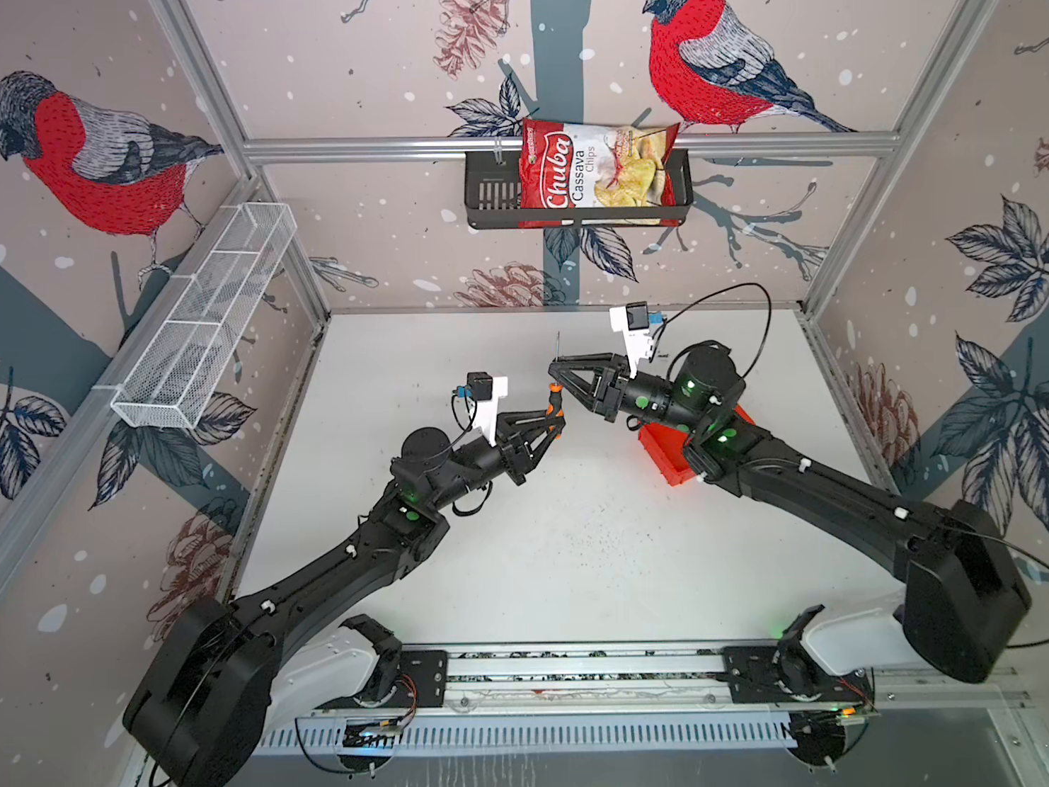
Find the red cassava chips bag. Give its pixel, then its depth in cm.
(586, 166), 88.8 cm
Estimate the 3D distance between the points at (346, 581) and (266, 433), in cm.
67.6
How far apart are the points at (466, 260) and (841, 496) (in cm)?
88.7
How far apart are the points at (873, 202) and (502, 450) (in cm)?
90.2
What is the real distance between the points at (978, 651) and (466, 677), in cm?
62.6
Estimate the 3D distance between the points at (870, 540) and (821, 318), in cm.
91.1
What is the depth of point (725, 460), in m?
0.590
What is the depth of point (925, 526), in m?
0.453
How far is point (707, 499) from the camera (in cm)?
93.8
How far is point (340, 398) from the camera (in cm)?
107.9
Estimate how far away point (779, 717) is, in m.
0.720
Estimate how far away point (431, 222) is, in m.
1.105
